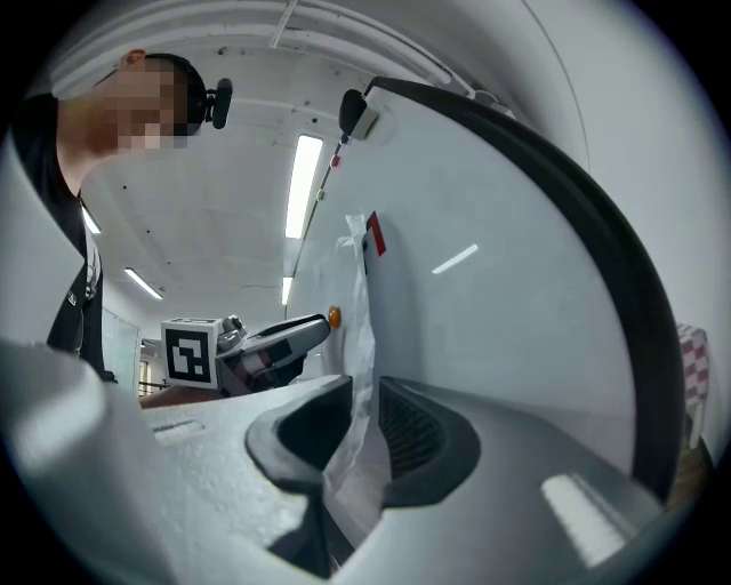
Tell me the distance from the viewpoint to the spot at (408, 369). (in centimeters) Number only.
11
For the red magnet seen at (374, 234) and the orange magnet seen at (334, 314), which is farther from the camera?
orange magnet
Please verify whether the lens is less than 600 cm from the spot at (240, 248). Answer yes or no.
yes
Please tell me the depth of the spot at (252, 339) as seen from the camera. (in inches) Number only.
7
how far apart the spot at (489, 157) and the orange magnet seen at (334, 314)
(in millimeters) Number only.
222
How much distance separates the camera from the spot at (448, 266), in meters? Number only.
0.09
